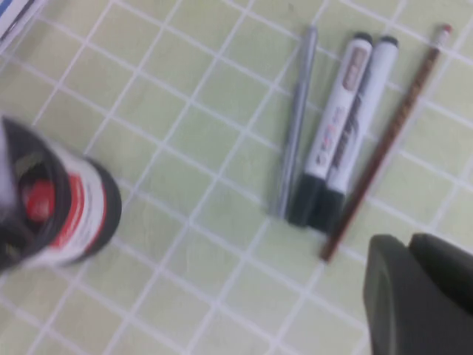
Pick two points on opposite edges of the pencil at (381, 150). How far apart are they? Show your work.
True span: about 18.7 cm
Edge pixels: (323, 259), (449, 25)
Span in the image = sqrt((449 - 323)^2 + (259 - 25)^2) = 266 px
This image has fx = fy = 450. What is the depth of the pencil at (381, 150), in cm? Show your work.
Depth = focal length * true span / span in the image = 450 * 18.7 / 266 = 31.6 cm
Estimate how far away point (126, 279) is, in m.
0.320
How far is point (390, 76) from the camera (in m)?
0.318
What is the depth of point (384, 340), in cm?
10.3
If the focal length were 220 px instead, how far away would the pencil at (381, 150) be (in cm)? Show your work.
Depth = focal length * true span / span in the image = 220 * 18.7 / 266 = 15.5 cm
